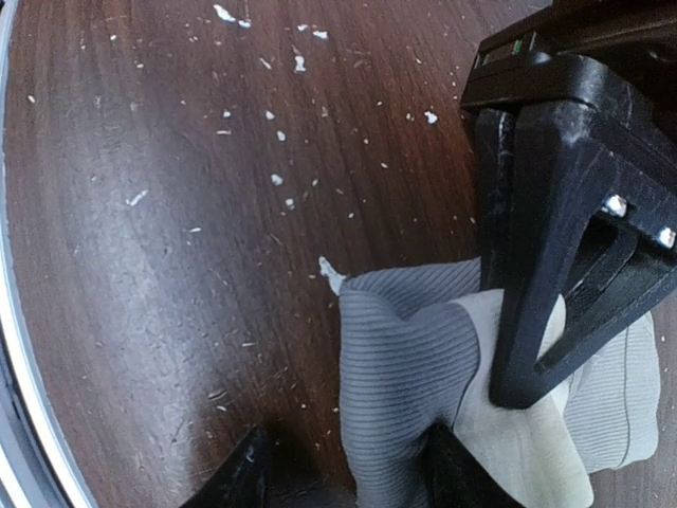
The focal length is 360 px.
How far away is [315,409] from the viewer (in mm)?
102

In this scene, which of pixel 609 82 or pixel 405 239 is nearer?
pixel 609 82

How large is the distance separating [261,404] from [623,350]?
0.476ft

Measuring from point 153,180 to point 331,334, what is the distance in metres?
0.072

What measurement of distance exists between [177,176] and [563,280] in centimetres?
10.6

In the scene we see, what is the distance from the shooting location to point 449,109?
122 mm

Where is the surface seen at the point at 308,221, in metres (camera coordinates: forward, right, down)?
(0.107, -0.011, -0.009)

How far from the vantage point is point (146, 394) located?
91 mm

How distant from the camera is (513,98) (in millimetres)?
66

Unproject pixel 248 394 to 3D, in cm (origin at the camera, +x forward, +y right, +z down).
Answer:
(9.8, -2.8, 4.2)

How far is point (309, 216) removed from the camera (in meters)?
0.107

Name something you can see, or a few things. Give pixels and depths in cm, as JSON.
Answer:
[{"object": "grey ribbed cloth underwear", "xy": [402, 370], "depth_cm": 8.0}]

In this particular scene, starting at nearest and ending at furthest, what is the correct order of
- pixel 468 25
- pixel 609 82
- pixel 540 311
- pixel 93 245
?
pixel 609 82 → pixel 540 311 → pixel 93 245 → pixel 468 25

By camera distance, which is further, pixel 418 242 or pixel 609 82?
pixel 418 242

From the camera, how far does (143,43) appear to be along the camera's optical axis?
10.0cm

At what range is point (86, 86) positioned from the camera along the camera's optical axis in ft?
0.310

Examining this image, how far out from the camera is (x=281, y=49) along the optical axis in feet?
0.364

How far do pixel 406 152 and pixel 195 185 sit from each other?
0.226ft
